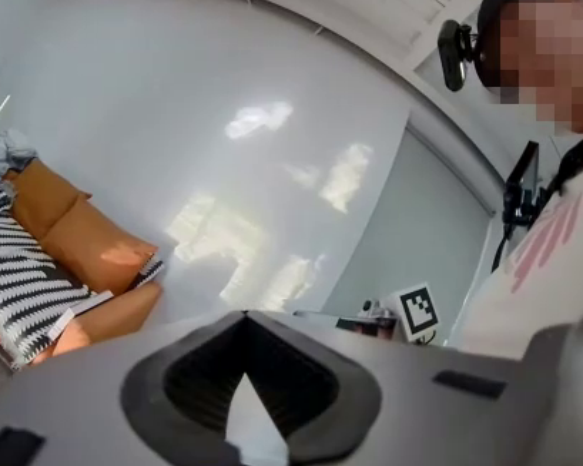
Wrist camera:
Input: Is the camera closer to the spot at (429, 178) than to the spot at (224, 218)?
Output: No
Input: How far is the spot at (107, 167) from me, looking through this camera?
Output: 0.918 m
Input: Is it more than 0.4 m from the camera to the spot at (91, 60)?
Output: Yes
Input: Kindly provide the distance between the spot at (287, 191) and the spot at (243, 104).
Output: 0.616 m
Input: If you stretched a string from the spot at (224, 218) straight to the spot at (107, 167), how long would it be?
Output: 0.784 m
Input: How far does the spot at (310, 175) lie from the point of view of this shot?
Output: 1.256 m
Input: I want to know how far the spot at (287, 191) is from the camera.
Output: 1.215 m
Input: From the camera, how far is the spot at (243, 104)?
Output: 1.157 m
